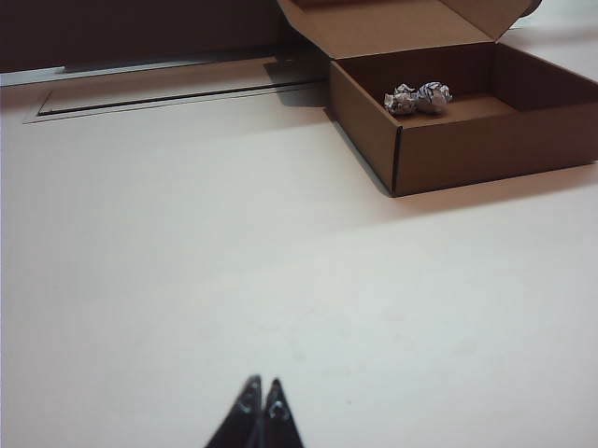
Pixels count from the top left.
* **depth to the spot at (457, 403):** 8.5 in.
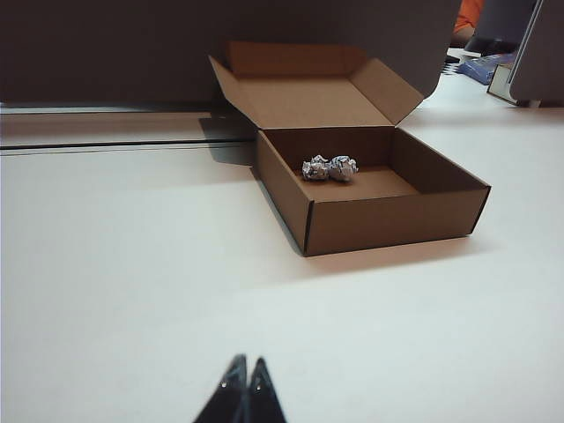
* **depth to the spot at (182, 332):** 12.0 in.
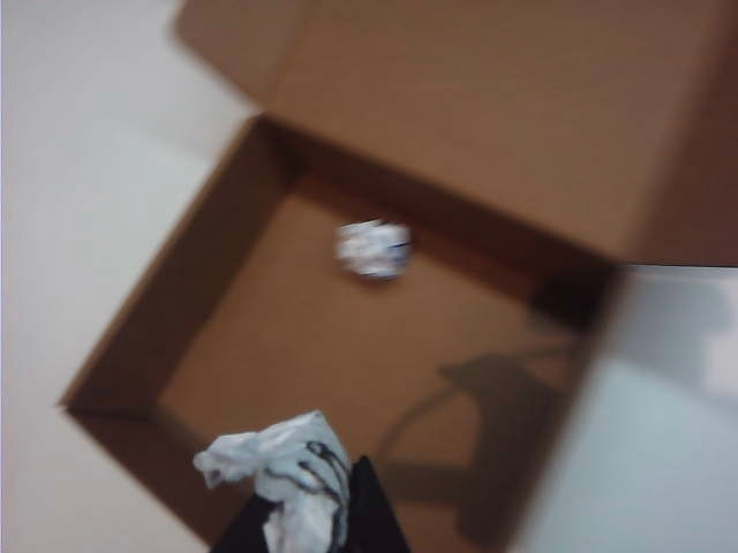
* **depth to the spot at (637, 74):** 8.7 in.
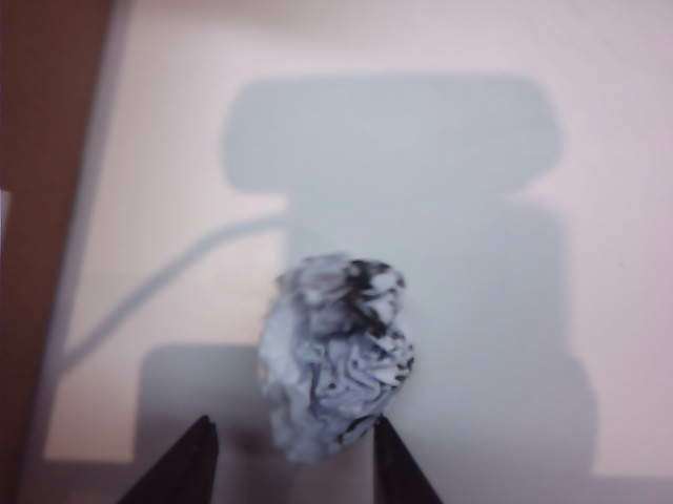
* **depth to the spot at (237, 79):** 4.8 in.
